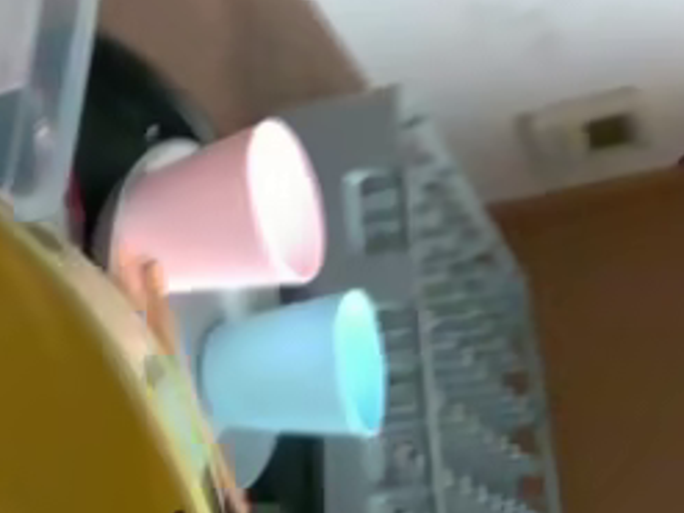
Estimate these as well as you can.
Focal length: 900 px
(1) Between the pink cup and the image centre, which has the smaller pixel x-coordinate, the centre or the object?
[1] the centre
[2] the object
Solution: [2]
(2) Is the left half of the image free of the pink cup?
[1] yes
[2] no
Solution: [2]
